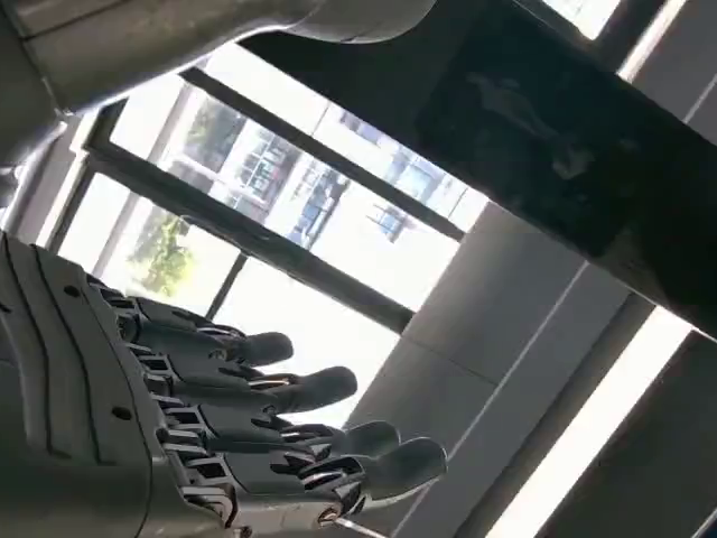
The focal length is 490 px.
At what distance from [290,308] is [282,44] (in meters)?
2.662

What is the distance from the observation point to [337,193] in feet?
9.972

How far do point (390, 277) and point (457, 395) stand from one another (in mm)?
841

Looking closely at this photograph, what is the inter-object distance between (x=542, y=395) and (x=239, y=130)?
7.665 ft

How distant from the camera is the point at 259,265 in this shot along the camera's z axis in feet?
9.696

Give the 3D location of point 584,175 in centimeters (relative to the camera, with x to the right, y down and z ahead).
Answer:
(21.0, -8.7, 46.2)

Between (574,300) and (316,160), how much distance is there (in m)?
1.669

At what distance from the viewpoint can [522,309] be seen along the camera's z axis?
8.606ft

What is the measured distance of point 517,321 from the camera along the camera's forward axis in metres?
2.635

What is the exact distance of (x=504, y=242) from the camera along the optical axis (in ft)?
8.398

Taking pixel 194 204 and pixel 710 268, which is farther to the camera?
pixel 194 204

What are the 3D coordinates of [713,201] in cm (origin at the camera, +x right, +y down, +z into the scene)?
(33.7, -6.5, 47.8)

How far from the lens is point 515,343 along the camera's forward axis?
2.656m

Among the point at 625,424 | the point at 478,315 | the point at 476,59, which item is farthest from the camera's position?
the point at 478,315

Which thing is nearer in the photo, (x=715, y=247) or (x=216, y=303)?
(x=715, y=247)

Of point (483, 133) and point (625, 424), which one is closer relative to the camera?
point (483, 133)

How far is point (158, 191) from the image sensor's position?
2844 millimetres

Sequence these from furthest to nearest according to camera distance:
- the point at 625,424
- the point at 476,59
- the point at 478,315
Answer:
the point at 478,315, the point at 625,424, the point at 476,59

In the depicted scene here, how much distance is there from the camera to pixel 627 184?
469 mm

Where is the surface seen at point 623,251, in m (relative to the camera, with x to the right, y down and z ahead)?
(0.262, -0.017, 0.493)

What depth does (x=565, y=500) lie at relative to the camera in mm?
1745

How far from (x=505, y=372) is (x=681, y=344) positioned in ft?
3.581

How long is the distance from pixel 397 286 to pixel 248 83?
1547 mm
